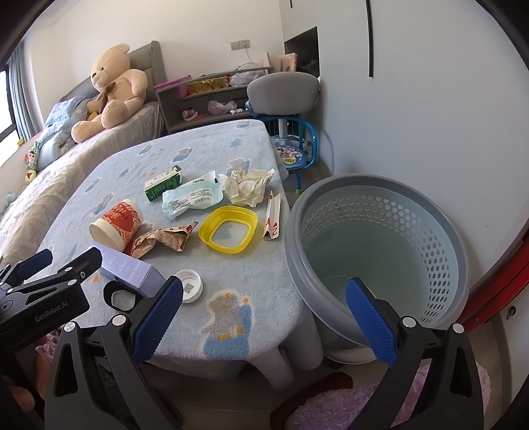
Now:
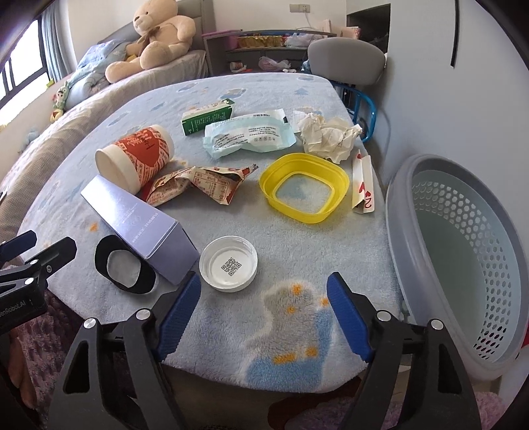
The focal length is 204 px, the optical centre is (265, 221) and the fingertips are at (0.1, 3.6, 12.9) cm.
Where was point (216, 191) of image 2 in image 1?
[173, 243]
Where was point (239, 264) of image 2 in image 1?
[193, 286]
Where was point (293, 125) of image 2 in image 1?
[220, 184]
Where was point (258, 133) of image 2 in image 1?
[196, 196]
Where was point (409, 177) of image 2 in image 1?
[300, 208]
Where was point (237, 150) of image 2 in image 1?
[185, 210]
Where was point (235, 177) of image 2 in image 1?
[184, 232]
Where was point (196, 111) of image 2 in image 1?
[154, 181]
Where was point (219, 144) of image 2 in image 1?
[173, 207]
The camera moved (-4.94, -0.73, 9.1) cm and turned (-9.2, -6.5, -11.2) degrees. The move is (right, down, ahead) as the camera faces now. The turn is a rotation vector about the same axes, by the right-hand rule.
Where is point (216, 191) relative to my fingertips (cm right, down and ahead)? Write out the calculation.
Same point in image 1: (173, 243)
Lens distortion: too large to triangulate
Estimated depth: about 16.6 cm
Right of the camera: about -4.1 cm
Down from the camera: about -2.6 cm
Offset = (right, down, depth) - fingertips = (-4.1, -2.6, 16.6) - (0.1, 3.6, 12.9) = (-4.2, -6.2, 3.7) cm
If I closed now, would that point be between the fingertips? no
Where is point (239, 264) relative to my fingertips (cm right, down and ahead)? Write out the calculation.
Same point in image 1: (193, 286)
Lens distortion: too large to triangulate
Estimated depth: about 14.2 cm
Right of the camera = (x - centre x) * depth / focal length = (239 - 265) * 14.2 / 204 = -1.8 cm
Down from the camera = (y - centre y) * depth / focal length = (264 - 221) * 14.2 / 204 = 3.0 cm
Offset = (right, down, depth) - fingertips = (-1.8, 3.0, 14.2) - (0.1, 3.6, 12.9) = (-1.9, -0.6, 1.3) cm
If I closed now, would that point be between the fingertips? maybe
